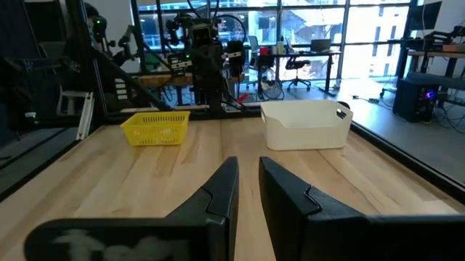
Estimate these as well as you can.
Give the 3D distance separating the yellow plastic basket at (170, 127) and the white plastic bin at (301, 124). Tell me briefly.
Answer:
The distance is about 338 mm.
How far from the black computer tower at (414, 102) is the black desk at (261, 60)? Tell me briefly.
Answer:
They're about 2158 mm apart.
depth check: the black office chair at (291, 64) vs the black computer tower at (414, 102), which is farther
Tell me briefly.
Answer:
The black office chair, I'd say.
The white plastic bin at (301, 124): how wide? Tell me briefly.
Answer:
Close to 182 mm.
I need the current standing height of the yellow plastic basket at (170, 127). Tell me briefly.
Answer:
Its top is 58 mm up.
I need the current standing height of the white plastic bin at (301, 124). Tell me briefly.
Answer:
Its top is 75 mm up.
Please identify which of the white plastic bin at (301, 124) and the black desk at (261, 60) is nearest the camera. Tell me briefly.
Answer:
Going with the white plastic bin.
